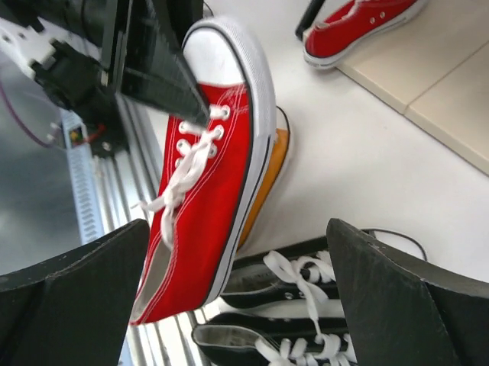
[request] In a re-render with exponential distance fog, which would show weaker contrast, the orange shoe at <280, 152> or the red shoe at <215, 169>?
[reply] the orange shoe
[request] A helper must lay a rope straight from the camera to one object. Which requires the shortest rope, the red shoe at <215, 169> or the orange shoe at <280, 152>?
[reply] the red shoe
